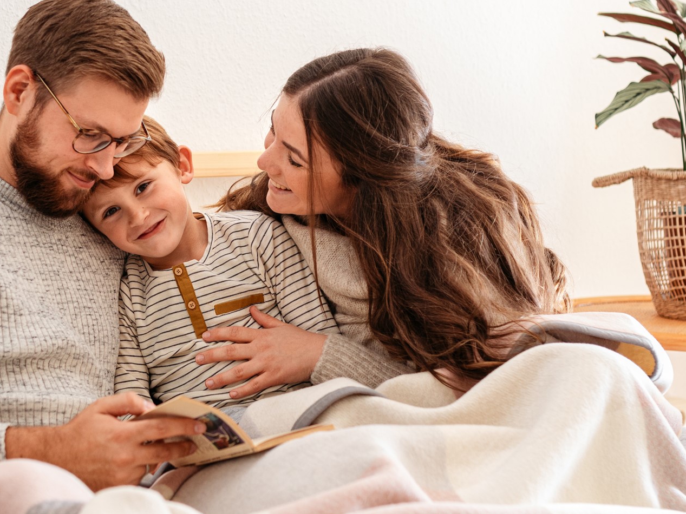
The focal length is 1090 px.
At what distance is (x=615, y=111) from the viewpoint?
80.2 inches

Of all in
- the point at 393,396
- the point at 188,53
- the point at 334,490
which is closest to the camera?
the point at 334,490

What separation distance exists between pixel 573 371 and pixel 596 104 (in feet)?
5.39

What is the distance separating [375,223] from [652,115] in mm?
1490

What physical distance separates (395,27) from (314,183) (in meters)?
0.85

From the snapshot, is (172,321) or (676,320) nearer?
(172,321)

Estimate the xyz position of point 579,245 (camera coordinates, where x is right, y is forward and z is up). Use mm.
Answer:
(566, 2716, 25)

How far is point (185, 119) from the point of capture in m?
2.00

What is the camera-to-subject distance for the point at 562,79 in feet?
8.53

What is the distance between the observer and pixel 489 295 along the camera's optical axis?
1535mm

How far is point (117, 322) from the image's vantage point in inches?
57.7

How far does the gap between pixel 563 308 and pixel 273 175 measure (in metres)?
0.54

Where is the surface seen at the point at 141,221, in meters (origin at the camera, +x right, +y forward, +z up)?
(-0.27, 1.43, 0.05)

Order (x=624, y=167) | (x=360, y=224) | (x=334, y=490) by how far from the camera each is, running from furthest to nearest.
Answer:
(x=624, y=167)
(x=360, y=224)
(x=334, y=490)

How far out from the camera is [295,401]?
1.26m

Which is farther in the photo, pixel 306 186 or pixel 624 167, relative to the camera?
pixel 624 167

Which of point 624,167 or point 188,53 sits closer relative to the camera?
point 188,53

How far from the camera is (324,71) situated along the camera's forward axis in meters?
1.58

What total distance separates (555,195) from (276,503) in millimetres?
1810

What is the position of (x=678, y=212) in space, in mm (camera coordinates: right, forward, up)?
(605, 2071, 80)

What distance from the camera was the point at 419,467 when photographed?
41.2 inches

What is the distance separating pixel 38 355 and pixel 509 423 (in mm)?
564

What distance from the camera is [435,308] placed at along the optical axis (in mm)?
1473
